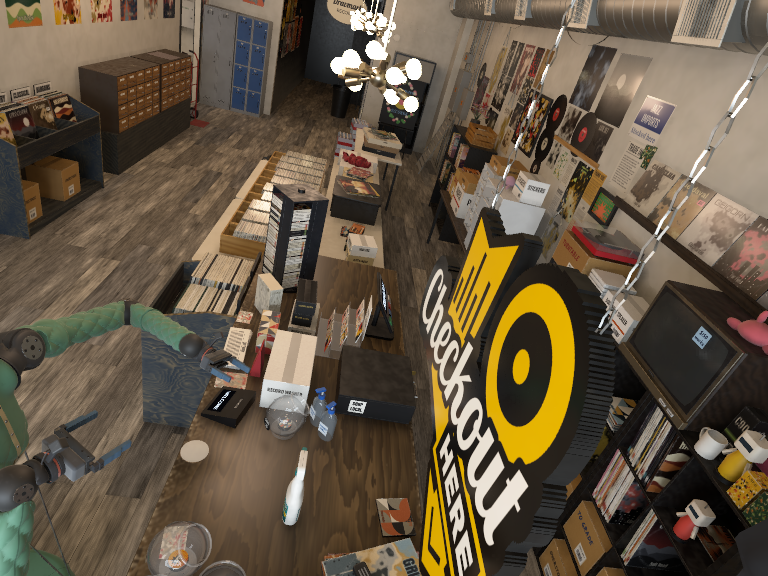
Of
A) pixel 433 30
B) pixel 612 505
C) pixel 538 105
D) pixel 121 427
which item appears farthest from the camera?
pixel 433 30

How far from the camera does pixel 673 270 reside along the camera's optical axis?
2.686 m

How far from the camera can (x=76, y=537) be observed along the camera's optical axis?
2.280 meters

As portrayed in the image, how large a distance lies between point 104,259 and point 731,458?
4.699 meters

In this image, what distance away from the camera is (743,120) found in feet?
7.926

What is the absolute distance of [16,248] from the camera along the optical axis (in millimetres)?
4071

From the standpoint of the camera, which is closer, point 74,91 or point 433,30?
point 74,91

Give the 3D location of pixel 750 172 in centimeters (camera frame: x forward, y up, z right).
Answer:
(231.4, 57.7, 183.0)

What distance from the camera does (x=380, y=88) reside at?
6.743 ft

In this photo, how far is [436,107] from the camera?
10187mm

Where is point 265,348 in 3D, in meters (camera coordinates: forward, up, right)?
(2.228, -0.291, -0.570)

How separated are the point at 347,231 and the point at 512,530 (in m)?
3.864

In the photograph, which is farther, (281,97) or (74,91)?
(281,97)

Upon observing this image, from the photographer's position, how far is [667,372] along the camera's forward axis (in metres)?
2.062

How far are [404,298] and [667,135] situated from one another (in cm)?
279.7

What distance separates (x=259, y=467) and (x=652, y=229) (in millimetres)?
2554

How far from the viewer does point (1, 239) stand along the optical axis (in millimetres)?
4126

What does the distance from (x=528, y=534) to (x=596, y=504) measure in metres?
2.327

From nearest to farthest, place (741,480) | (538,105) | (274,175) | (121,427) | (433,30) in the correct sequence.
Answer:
(741,480)
(121,427)
(274,175)
(538,105)
(433,30)

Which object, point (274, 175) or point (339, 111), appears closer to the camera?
point (274, 175)

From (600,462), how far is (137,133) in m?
6.431

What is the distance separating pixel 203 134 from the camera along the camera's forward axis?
26.099ft

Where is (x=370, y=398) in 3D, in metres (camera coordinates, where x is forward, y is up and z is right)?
(2.005, -0.478, -0.058)
